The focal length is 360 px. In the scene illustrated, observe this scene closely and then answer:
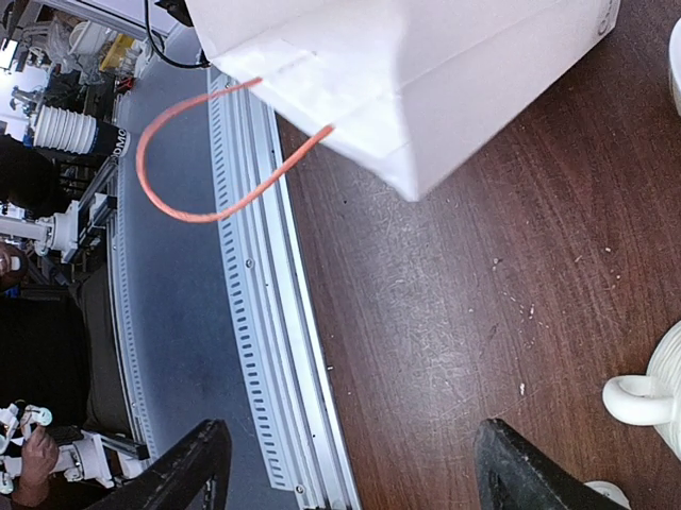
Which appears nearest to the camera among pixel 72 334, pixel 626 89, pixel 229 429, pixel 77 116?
pixel 626 89

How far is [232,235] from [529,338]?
354 mm

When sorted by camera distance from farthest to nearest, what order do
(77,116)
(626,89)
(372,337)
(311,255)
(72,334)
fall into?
(72,334)
(77,116)
(311,255)
(372,337)
(626,89)

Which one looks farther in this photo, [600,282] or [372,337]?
[372,337]

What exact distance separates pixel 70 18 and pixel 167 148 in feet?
2.042

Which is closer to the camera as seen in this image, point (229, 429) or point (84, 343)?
point (229, 429)

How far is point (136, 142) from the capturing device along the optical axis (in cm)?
66.1

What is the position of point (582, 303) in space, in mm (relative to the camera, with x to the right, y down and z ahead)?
(175, 38, 226)

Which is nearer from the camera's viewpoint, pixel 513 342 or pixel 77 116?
pixel 513 342

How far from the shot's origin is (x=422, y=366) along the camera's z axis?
0.966 feet

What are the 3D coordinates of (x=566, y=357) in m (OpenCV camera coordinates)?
(0.166, 0.079, 0.229)

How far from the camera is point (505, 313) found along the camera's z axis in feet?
0.851

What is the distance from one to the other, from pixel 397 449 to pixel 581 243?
23.9cm

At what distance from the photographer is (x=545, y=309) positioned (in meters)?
0.242

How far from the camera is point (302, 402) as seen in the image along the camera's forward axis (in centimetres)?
36.3

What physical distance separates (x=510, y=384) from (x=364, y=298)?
0.495 feet

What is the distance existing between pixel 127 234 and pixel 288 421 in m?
0.520

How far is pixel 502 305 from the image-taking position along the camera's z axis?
0.858 feet

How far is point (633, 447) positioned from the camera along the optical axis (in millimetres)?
187

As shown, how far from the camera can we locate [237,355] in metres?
0.422

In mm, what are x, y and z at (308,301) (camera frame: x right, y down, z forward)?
(-39, 50, 367)

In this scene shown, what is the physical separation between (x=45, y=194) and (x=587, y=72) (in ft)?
9.311

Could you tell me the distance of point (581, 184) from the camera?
0.231 meters
